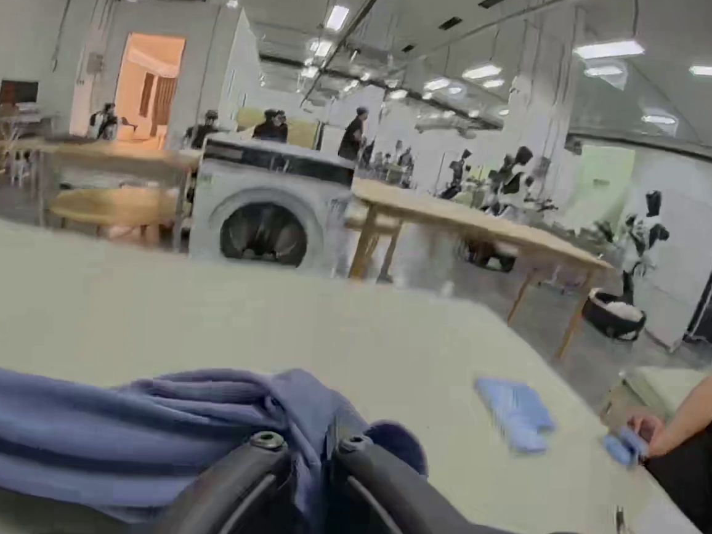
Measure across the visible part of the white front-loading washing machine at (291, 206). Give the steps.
True span ≈ 57.2 cm
Opposite edges: (195, 193), (344, 214)
Span in the image = √((344 - 195)² + (214 - 193)²) = 150 px
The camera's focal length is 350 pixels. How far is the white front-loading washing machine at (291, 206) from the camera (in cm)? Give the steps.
Depth = focal length · true span / span in the image = 350 · 57.2 / 150 = 133.5 cm
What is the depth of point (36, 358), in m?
0.364
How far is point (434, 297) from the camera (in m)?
0.939
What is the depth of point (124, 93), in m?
5.365
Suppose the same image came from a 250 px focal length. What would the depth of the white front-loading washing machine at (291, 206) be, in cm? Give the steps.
Depth = focal length · true span / span in the image = 250 · 57.2 / 150 = 95.3 cm
